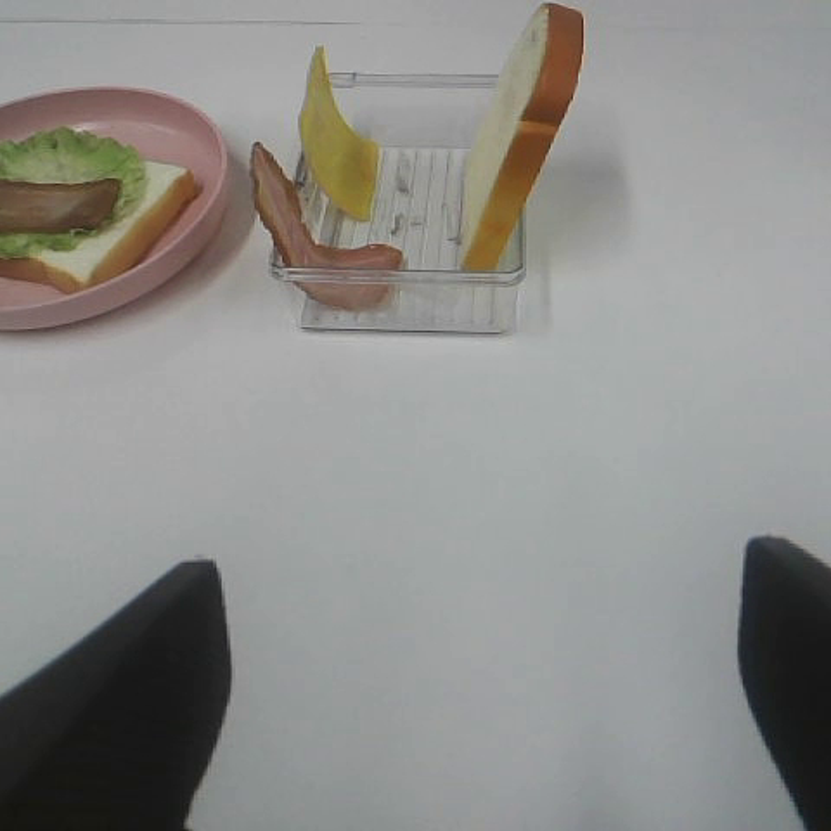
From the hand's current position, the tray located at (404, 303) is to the left.
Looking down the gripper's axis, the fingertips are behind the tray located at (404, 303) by 13.7 inches.
